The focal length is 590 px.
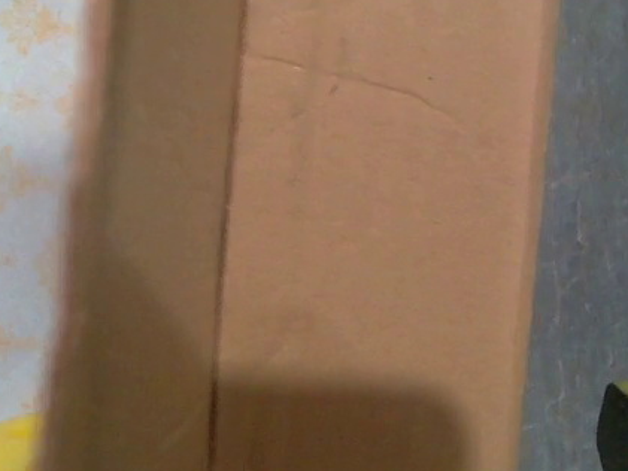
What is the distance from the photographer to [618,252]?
1.260 ft

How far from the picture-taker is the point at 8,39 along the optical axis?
1.546 feet

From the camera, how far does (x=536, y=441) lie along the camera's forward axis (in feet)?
1.535

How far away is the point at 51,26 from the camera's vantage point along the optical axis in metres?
0.503

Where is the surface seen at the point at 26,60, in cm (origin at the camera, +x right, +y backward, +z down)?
(-23.7, -48.8, -14.5)

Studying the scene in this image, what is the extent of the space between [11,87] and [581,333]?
48.2cm

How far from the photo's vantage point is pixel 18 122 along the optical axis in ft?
1.602

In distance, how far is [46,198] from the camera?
0.517m

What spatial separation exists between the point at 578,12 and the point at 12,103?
0.469 m

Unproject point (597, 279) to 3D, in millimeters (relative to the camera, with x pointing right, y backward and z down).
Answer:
(202, -407, 31)

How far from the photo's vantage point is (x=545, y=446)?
455 mm

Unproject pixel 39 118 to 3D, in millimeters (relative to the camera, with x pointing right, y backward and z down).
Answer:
(-232, -504, -100)

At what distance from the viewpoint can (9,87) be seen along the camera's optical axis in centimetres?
47.8

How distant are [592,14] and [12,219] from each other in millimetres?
497

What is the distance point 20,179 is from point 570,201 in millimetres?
447

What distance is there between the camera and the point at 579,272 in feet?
1.408
